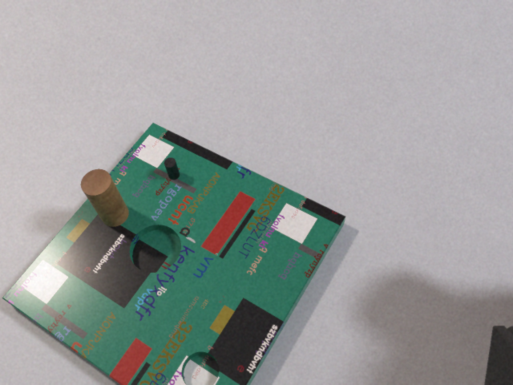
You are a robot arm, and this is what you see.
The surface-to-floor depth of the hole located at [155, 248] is 0.005 meters.
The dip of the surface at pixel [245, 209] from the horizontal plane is 0°.
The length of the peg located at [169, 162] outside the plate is 0.010 meters.
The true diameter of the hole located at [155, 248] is 0.022 meters.
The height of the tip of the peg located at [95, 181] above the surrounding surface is 0.027 meters.
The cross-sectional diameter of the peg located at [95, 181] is 0.012 meters.
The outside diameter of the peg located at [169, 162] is 0.005 meters.
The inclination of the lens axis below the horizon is 59°.
